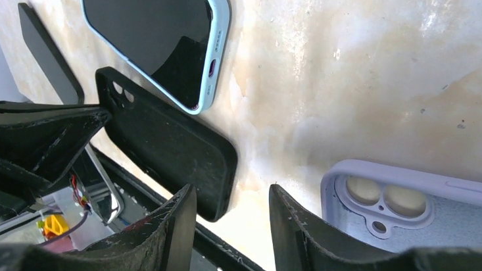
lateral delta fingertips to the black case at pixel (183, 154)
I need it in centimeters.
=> Something like 3.9 centimeters left.
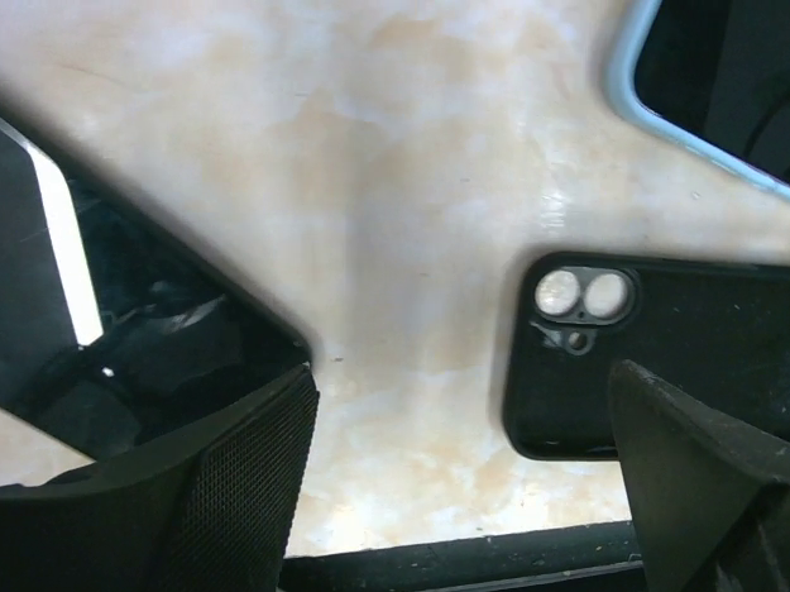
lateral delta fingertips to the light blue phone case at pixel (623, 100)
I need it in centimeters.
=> Something like 4.8 centimeters right.
